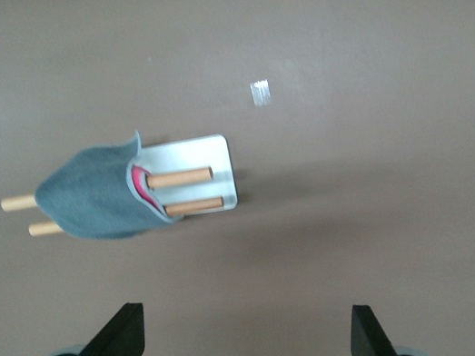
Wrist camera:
[request] Robot, how far forward along the tool axis is the cloth at column 92, row 197 from your fingertips?
[reply] Approx. 21 cm
[request] Robot, how far forward along the tool axis is the wooden rod at column 47, row 228 from your fingertips?
[reply] Approx. 26 cm
[request] How far left or right of the fingertips is the wooden rod at column 47, row 228?
[reply] Left by 26 cm
[request] Relative to my fingertips, how far to the side is the cloth at column 92, row 197?
[reply] Left by 18 cm
